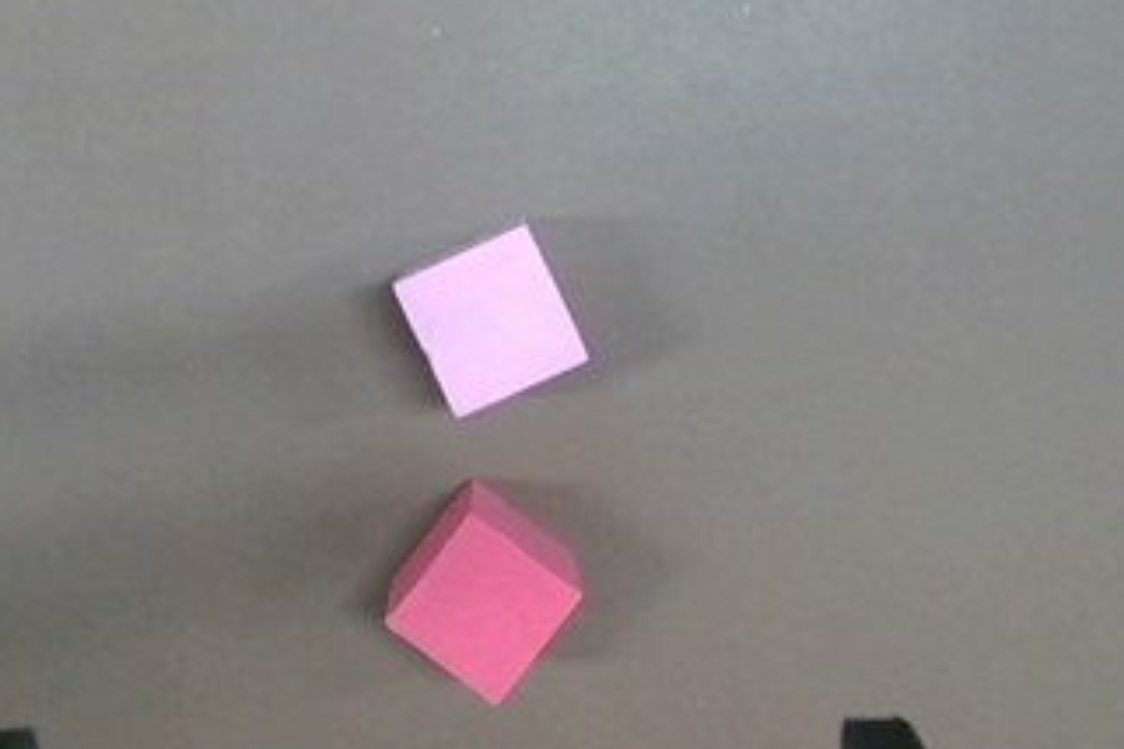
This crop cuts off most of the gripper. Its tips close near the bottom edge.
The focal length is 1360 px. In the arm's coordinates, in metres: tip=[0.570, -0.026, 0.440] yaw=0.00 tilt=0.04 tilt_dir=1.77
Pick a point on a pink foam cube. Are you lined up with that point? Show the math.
Pink foam cube: pixel (484, 589)
Where the gripper would land: (509, 324)
Error right in the image ≈ -0.012 m
Error up in the image ≈ -0.109 m
Image right, in the arm's axes = (cos(yaw), sin(yaw)) = (cos(0.00), sin(0.00)) = (1.000, 0.000)
Image up, in the arm's axes = (-sin(yaw), cos(yaw)) = (0.000, 1.000)
Move = error right × image right + error up × image up = -0.012 × (1.000, 0.000) + (-0.109) × (0.000, 1.000) = (-0.012, -0.109) m
New position = tip + move = (0.570, -0.026) + (-0.012, -0.109) = (0.558, -0.135) m
Length of the move = √((-0.012)² + (-0.109)²) = 0.110 m
Lined up (within 0.02 m)? 0.110 ≥ 0.02, so no
